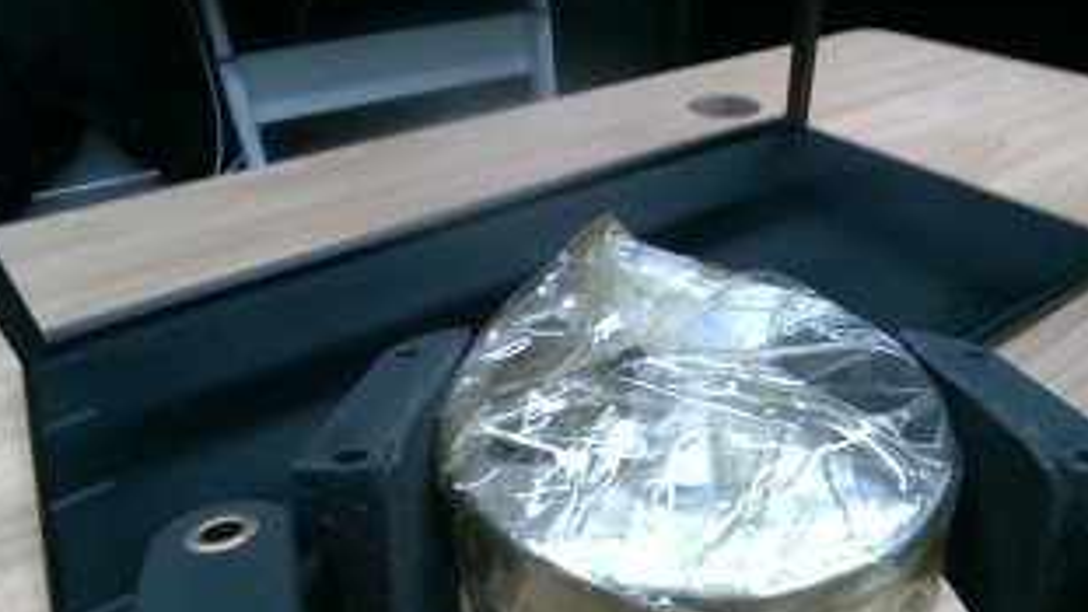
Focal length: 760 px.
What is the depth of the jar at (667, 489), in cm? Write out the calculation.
Real size ≈ 5.1 cm
Endpoints: (446, 489), (956, 489)
Apparent size = 956 - 446 = 510 px
Distance from the camera = focal length × real size / apparent size = 760 × 5.1 / 510 = 7.6 cm
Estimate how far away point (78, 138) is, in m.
1.333
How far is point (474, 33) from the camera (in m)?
1.472
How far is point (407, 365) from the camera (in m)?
0.093
